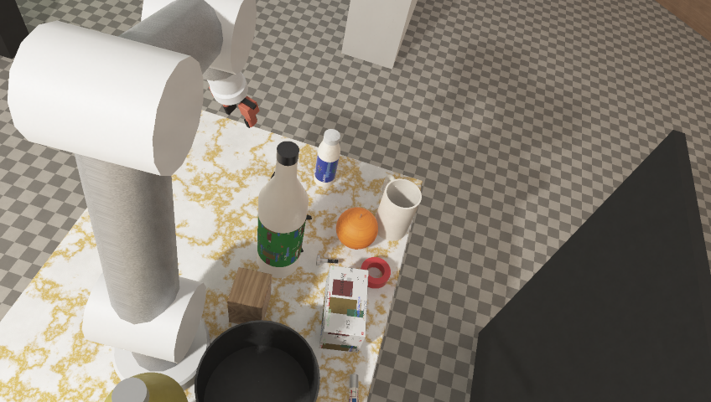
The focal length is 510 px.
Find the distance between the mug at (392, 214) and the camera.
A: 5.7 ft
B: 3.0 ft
B
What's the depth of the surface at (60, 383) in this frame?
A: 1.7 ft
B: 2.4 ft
B
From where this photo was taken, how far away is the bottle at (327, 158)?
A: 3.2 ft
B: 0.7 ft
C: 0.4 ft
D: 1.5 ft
A
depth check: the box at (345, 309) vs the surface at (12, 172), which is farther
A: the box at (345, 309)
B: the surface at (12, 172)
B
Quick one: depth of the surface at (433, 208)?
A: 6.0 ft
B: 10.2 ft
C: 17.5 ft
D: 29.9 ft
A
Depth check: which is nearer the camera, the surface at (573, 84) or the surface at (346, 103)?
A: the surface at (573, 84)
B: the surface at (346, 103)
B
